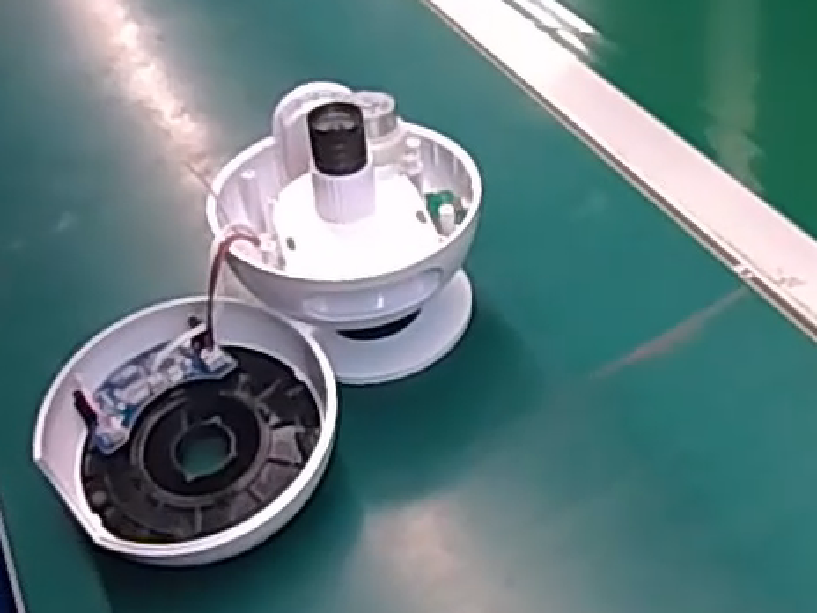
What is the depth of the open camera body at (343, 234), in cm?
49.0
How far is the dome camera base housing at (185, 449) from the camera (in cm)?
44.4
